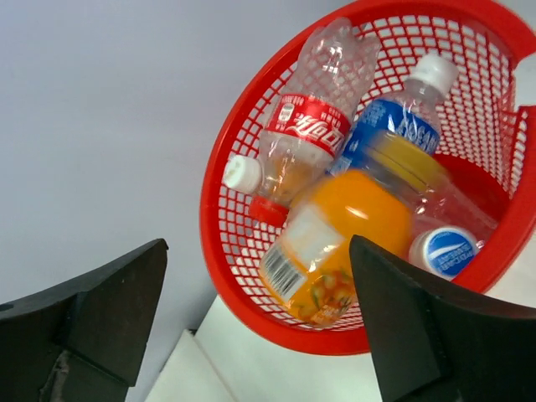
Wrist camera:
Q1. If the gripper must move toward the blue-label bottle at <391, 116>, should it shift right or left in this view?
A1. Right.

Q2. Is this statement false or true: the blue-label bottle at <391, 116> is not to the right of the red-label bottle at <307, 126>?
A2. False.

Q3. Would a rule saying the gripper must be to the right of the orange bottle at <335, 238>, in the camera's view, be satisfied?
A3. No.

